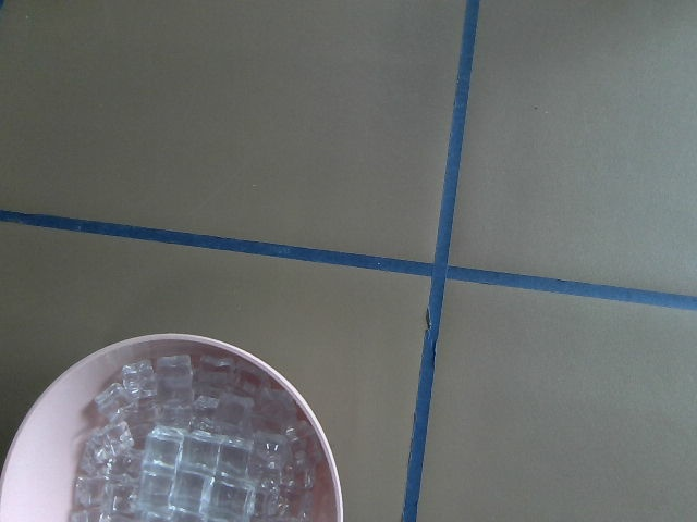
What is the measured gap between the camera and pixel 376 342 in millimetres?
381

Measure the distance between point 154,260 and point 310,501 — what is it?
8.55 inches

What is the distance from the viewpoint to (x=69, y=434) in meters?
0.33

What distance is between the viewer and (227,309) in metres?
0.39

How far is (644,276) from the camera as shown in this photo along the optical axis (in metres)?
0.37

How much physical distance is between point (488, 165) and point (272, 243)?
0.583ft

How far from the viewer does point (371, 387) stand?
37.8 centimetres

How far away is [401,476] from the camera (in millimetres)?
370

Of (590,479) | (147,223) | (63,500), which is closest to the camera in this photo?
(63,500)

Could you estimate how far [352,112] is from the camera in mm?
401

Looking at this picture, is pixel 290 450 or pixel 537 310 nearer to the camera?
pixel 290 450

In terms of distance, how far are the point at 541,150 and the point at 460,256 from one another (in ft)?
0.34

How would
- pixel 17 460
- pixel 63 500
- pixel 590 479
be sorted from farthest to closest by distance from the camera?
pixel 590 479 > pixel 63 500 > pixel 17 460

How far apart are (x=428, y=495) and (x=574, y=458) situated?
109mm

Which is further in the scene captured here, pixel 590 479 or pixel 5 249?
pixel 5 249

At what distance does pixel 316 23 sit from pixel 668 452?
422 mm

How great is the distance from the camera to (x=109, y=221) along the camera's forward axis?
16.04 inches

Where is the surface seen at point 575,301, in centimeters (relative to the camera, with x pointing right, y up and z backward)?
(16.7, -3.2, -37.4)

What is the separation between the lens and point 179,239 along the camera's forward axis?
0.40m

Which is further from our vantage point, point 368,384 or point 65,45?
point 65,45

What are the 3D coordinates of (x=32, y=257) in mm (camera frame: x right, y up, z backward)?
(-259, 2, -409)

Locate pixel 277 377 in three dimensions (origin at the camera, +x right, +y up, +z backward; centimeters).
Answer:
(-4.2, -6.8, -28.9)

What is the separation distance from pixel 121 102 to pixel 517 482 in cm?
43.0
